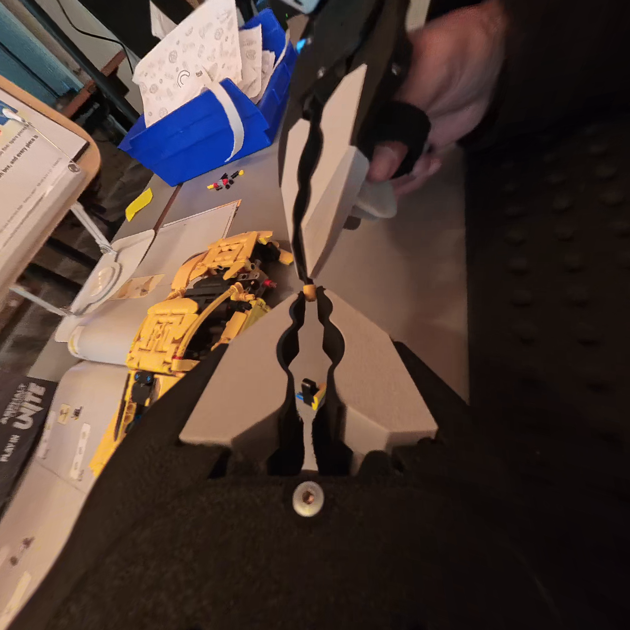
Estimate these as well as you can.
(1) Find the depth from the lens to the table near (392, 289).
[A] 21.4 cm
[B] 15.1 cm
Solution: A
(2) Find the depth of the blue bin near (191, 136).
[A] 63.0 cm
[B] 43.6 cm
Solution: B
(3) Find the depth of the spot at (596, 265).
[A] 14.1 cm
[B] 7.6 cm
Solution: A
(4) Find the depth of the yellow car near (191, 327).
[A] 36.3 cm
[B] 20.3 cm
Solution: B
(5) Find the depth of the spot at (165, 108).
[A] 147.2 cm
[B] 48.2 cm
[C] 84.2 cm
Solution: B
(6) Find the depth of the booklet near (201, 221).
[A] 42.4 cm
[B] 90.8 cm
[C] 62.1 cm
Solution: A
